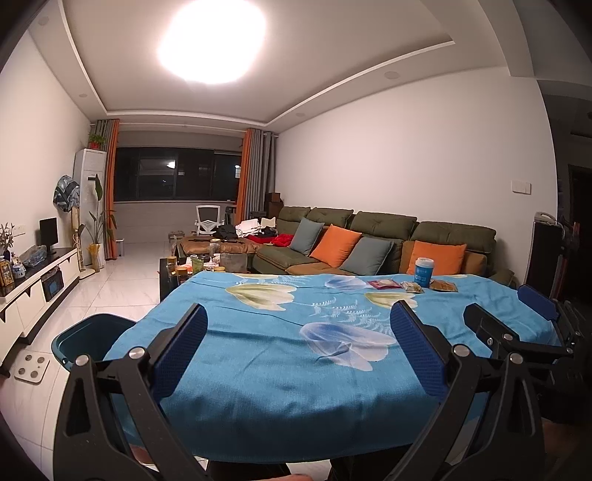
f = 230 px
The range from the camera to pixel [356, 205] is 273 cm.
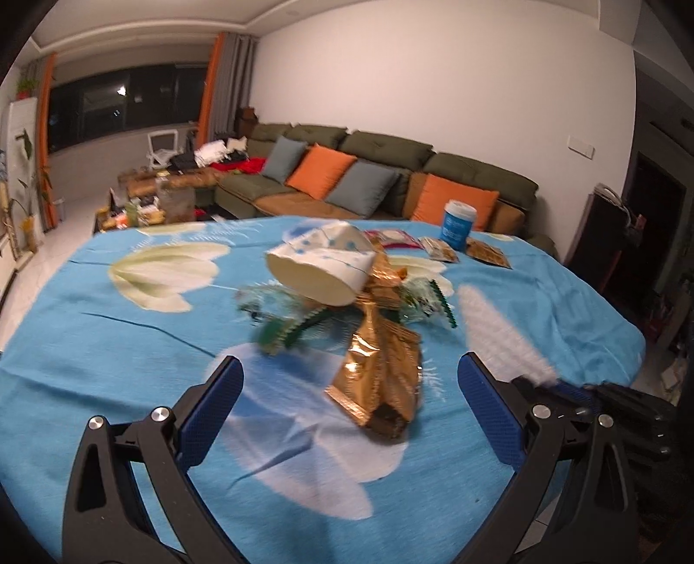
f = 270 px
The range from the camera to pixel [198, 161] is 256 cm.
